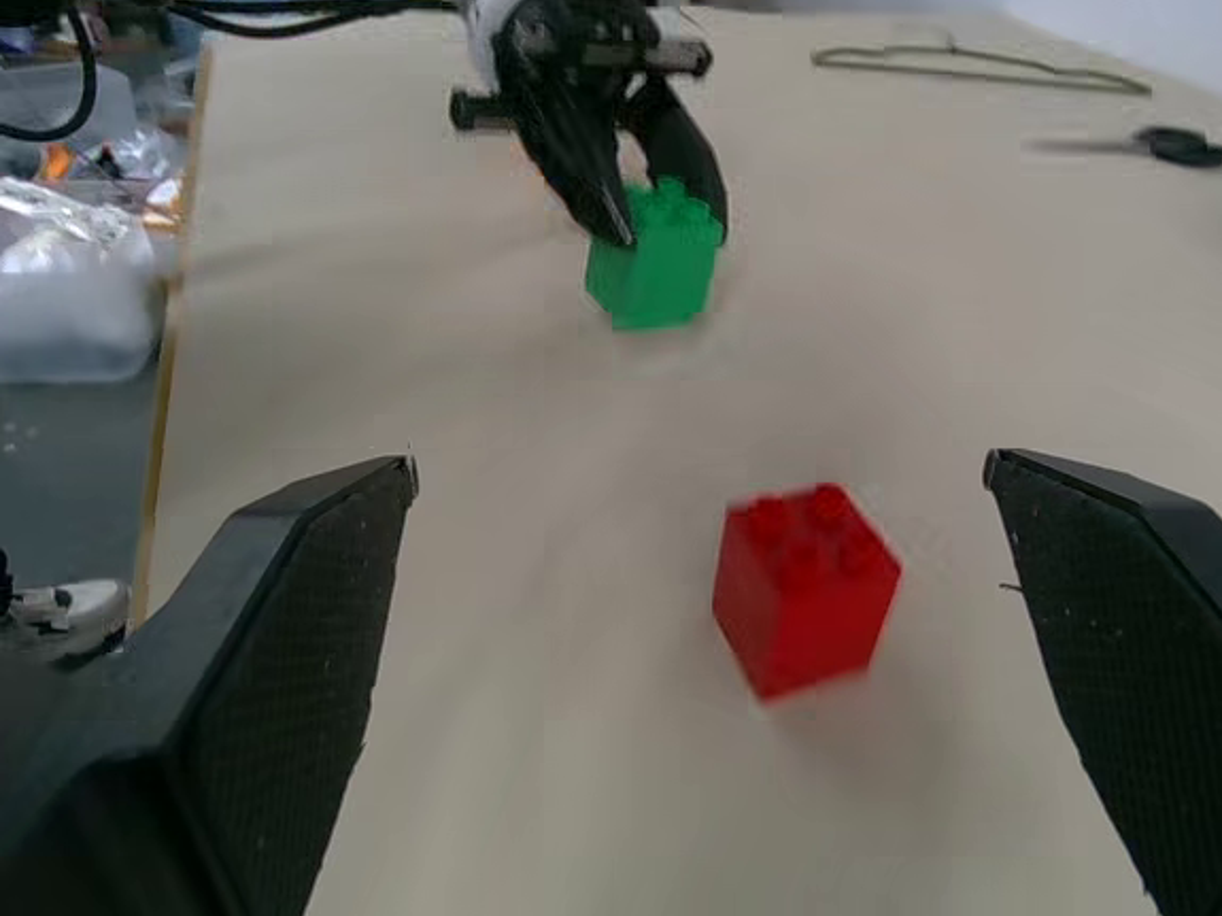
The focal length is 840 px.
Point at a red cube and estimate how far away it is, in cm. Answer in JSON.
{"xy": [804, 589], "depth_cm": 19.0}
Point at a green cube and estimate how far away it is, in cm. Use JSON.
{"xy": [649, 285], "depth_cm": 32.1}
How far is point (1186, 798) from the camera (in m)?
0.07
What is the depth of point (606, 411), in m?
0.29
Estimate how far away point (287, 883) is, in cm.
6.6
